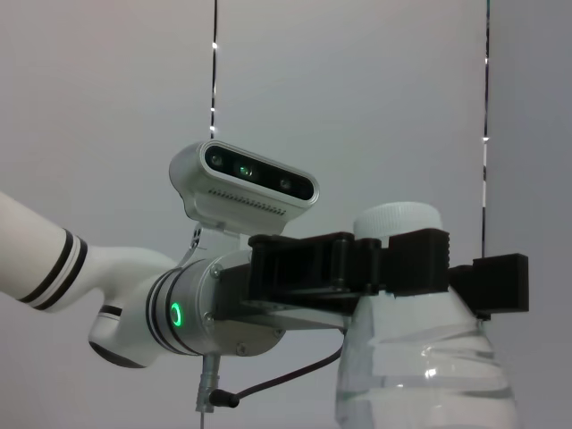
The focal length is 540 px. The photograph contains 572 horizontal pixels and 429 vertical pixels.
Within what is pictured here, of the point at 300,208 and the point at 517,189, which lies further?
the point at 517,189

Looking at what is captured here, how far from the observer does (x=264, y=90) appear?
0.739m

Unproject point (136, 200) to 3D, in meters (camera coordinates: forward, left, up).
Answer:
(0.703, 0.201, 0.019)

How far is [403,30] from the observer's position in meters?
0.778

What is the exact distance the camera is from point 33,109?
2.233 feet

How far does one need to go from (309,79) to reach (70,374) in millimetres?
496

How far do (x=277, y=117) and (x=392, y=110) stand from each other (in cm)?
16.7

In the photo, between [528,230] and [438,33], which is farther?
[438,33]

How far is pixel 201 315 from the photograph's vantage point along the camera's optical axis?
0.886 ft

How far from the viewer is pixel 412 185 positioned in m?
0.778

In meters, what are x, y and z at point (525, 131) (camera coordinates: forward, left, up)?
(0.704, -0.301, 0.108)

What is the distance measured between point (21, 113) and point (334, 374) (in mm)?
530

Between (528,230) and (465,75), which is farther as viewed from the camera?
(465,75)

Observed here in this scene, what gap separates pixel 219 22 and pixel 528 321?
1.836 ft

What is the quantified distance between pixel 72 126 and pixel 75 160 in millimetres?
43

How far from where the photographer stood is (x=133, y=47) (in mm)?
706

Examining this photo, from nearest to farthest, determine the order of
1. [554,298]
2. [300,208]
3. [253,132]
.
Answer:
[300,208]
[554,298]
[253,132]

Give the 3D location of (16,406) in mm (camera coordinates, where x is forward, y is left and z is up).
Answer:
(669, 338, -234)

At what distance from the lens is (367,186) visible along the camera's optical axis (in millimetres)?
765

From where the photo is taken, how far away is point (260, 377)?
73.4cm

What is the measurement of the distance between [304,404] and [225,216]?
500 millimetres

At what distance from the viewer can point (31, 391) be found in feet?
2.209

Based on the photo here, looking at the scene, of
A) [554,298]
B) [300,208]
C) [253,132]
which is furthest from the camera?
[253,132]
